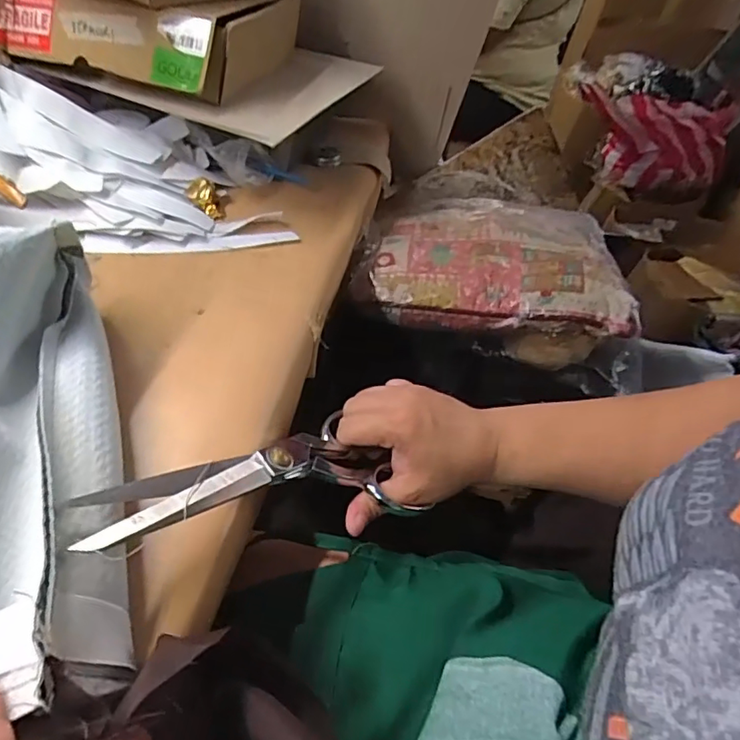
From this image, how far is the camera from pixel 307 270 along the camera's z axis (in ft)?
1.608

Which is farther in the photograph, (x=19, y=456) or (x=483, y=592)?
(x=483, y=592)

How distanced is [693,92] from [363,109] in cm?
215.5

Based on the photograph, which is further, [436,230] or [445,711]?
[436,230]

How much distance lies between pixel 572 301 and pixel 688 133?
2049mm

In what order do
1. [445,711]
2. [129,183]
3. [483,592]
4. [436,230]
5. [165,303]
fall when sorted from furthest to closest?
[436,230] → [129,183] → [165,303] → [483,592] → [445,711]

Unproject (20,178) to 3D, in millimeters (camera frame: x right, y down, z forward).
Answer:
(-329, -180, 449)

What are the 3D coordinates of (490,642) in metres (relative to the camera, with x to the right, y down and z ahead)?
(0.060, 0.144, 0.300)

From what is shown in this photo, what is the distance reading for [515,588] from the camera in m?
0.345

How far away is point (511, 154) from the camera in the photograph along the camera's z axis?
852mm

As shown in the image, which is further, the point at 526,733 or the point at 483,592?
the point at 483,592

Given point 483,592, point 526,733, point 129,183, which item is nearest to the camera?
point 526,733

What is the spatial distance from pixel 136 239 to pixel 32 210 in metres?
0.100

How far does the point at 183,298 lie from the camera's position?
0.428 metres

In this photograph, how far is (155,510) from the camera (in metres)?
0.247

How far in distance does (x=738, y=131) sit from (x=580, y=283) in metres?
2.123

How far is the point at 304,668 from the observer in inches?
12.46

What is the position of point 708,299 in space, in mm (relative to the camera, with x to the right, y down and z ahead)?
(955, -209, 1716)

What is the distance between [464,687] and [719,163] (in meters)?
2.418

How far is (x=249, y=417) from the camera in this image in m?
0.367

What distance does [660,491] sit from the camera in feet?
0.765

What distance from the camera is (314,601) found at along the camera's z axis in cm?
35.2

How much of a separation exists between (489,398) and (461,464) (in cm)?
32.8
